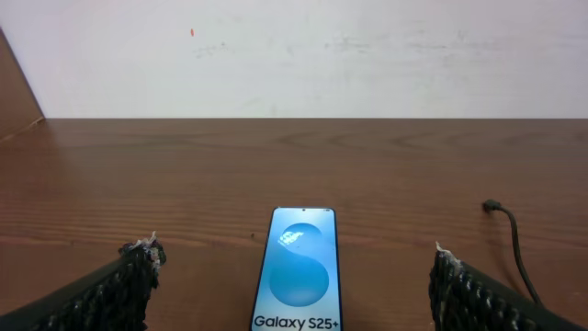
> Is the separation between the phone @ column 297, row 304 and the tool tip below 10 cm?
no
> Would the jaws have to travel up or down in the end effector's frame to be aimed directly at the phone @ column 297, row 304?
down
